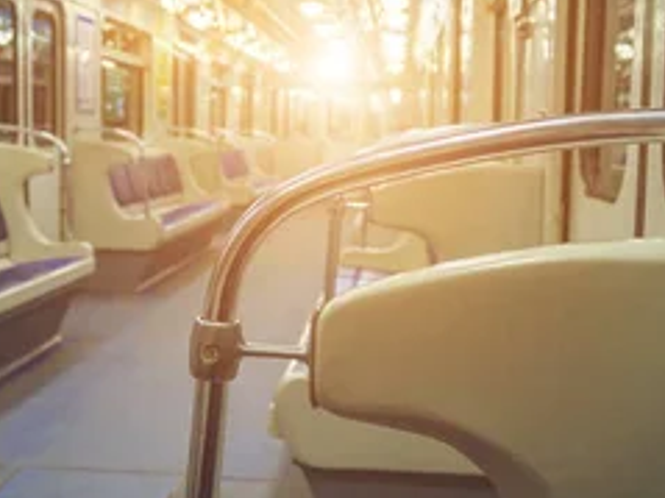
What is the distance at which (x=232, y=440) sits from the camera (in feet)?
12.9

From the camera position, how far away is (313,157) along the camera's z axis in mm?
16684

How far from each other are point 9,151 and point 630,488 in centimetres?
503

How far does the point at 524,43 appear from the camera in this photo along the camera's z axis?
420cm

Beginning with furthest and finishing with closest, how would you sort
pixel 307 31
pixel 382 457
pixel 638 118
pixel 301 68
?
pixel 301 68 → pixel 307 31 → pixel 382 457 → pixel 638 118

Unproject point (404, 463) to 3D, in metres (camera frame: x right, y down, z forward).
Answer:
(0.17, 0.53, 2.50)

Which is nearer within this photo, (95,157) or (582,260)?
(582,260)

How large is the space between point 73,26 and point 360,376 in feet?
24.2

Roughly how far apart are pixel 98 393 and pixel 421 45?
34.5 ft

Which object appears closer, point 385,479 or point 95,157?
point 385,479

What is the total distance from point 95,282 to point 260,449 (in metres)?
4.02

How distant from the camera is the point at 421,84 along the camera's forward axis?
548 inches

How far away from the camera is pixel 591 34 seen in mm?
2890

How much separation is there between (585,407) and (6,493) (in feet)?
8.69

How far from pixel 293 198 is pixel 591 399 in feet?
1.36

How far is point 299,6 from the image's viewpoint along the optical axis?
1421 cm

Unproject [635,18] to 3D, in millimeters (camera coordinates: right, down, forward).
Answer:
(666, -513, 2257)

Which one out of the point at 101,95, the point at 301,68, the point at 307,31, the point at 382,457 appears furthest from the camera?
the point at 301,68

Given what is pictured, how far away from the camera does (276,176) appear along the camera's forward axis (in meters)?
15.6

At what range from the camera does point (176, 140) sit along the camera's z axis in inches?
410

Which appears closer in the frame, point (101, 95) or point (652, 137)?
point (652, 137)

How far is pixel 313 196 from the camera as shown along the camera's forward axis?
124cm

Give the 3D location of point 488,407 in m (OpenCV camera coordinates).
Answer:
(0.17, 0.18, 1.16)
